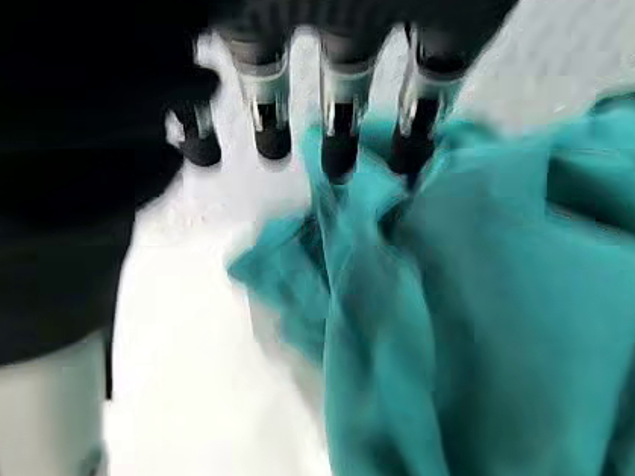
the spot at pixel 123,322 camera distance - 27 centimetres
excess range of the spot at pixel 567,366 relative to the spot at pixel 82,306 - 4 centimetres
the spot at pixel 67,329 camera range - 7 centimetres
the spot at pixel 67,329 to the spot at pixel 123,322 dist - 22 centimetres
the spot at pixel 99,407 → the spot at pixel 567,366 length - 10 centimetres
